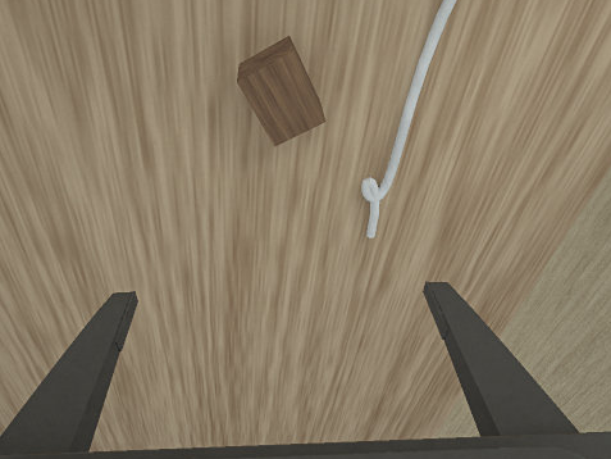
The block at (281,91) — depth?
23.2 centimeters
I want to know how far the point at (375,172) is from the camera.
30.3 centimeters
Please determine how far apart the block at (281,91) and the point at (375,172) are.
10.1 centimeters
closer one? the point at (473,277) / the point at (194,195)
the point at (194,195)
How far off is the point at (311,255) from whoever took this picture?
34.6 centimeters
The point at (539,289) is how far from the point at (323,301)?
171.7 centimeters
